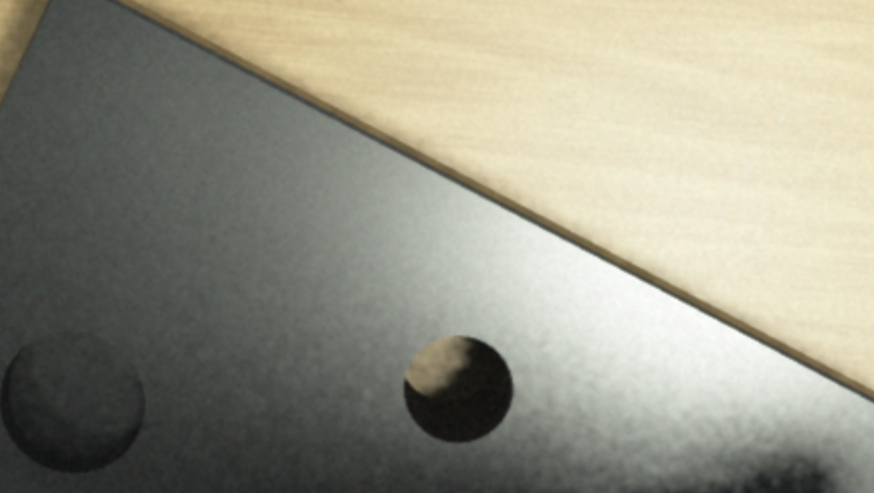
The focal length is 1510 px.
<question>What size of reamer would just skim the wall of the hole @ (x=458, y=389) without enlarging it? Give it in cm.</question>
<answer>1.1 cm</answer>
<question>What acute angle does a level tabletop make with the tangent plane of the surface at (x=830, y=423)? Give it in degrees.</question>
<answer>0°</answer>
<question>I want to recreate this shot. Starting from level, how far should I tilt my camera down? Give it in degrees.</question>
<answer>83°</answer>
